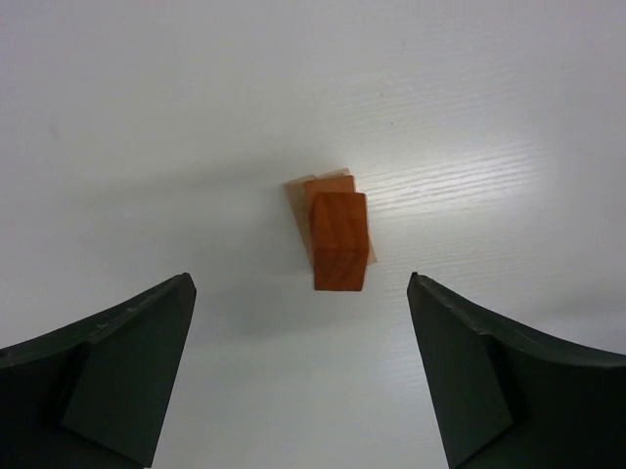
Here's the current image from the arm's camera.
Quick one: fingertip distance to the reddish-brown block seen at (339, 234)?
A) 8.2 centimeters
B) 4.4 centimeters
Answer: A
